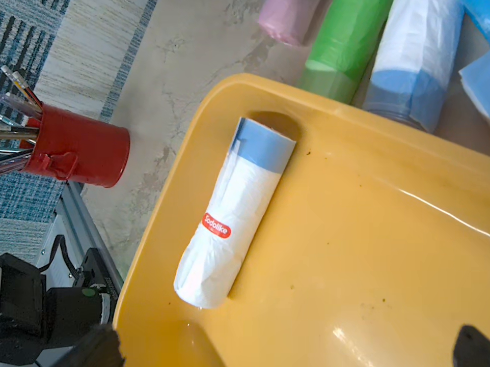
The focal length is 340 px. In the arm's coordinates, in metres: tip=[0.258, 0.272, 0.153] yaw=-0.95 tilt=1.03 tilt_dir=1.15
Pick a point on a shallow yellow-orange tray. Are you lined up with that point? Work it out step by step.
Shallow yellow-orange tray: at (412, 241)
Where the gripper would land if lowered vertically: (444, 321)
Gap right in the picture ≈ -0.013 m
Gap up in the picture ≈ 0.042 m
Picture right, in the arm's axes = (cos(yaw), sin(yaw)) = (cos(-0.95), sin(-0.95)) = (0.582, -0.813)
Picture up, in the arm's axes = (-sin(yaw), cos(yaw)) = (0.813, 0.582)
Move = gap right * picture right + gap up * picture up = -0.013 * (0.582, -0.813) + 0.042 * (0.813, 0.582) = (0.027, 0.035) m
Goal = tip + move = (0.258, 0.272) + (0.027, 0.035) = (0.285, 0.307) m
Distance to move = sqrt(0.027^2 + 0.035^2) = 0.044 m
Lined up (within 0.02 m)? 0.044 >= 0.02, so no
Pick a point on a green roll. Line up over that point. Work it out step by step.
Green roll: at (344, 48)
Where the gripper would land if lowered vertically: (444, 321)
Gap right in the picture ≈ -0.033 m
Gap up in the picture ≈ 0.170 m
Picture right, in the arm's axes = (cos(yaw), sin(yaw)) = (cos(-0.95), sin(-0.95)) = (0.582, -0.813)
Picture up, in the arm's axes = (-sin(yaw), cos(yaw)) = (0.813, 0.582)
Move = gap right * picture right + gap up * picture up = -0.033 * (0.582, -0.813) + 0.170 * (0.813, 0.582) = (0.119, 0.126) m
Goal = tip + move = (0.258, 0.272) + (0.119, 0.126) = (0.377, 0.398) m
Distance to move = sqrt(0.119^2 + 0.126^2) = 0.173 m
Lined up before the move (within 0.02 m)? 0.173 >= 0.02, so no
